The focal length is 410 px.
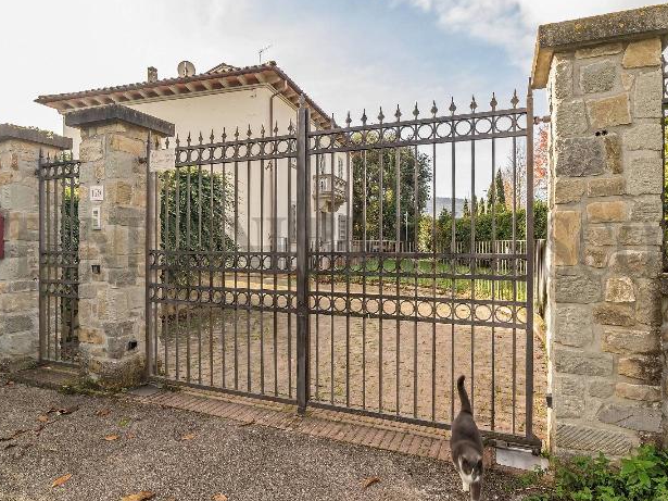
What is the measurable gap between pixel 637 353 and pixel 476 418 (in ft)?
5.68

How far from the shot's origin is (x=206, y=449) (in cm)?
327

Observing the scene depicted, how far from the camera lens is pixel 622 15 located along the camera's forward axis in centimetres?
259

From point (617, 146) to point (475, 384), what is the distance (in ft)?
10.6

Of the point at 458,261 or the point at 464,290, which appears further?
the point at 464,290

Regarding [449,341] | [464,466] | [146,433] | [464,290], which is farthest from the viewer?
[464,290]

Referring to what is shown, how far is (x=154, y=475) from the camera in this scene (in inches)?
115

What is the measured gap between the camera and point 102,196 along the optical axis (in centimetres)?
451

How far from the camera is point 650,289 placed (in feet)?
8.57

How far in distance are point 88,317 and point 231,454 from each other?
8.37ft

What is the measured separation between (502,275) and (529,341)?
1.73ft

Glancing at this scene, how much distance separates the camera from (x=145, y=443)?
3377 mm

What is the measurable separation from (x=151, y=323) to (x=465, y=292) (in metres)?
8.83

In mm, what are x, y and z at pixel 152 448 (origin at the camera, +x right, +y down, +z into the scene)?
(-1451, 1580, 3306)

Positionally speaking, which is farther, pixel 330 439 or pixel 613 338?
pixel 330 439

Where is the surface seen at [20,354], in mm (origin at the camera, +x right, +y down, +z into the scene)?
(-4013, 1332, 5263)

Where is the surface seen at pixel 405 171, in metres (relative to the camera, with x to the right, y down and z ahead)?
(4.04, -4.47, 23.30)

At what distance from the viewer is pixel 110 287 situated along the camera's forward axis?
448cm

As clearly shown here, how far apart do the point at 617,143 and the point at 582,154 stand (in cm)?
20

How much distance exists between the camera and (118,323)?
14.7 feet

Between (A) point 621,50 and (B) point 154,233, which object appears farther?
(B) point 154,233

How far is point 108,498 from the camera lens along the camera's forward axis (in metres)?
2.67

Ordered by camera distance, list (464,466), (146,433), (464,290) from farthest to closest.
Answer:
(464,290) → (146,433) → (464,466)
